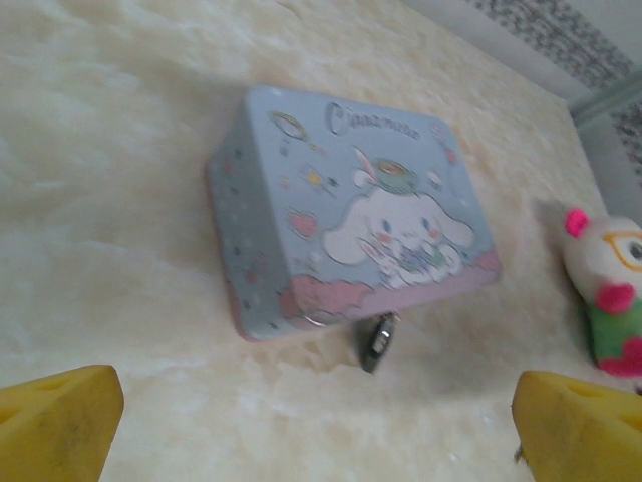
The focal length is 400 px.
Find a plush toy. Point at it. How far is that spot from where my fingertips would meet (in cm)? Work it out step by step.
Where the fingertips would meet: at (317, 388), depth ≈ 9.4 cm
Plush toy: at (603, 246), depth ≈ 43.7 cm
Forward = object depth - fingertip depth = 43.7 - 9.4 = 34.3 cm
Right of the fingertips ≈ 32.3 cm
Down from the fingertips ≈ -3.2 cm
Total distance = √(forward² + right² + down²) = √(34.3² + 32.3² + (-3.2)²) = 47.2 cm
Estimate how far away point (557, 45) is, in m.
0.614
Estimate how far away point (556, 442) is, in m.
0.079
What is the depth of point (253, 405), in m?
0.224
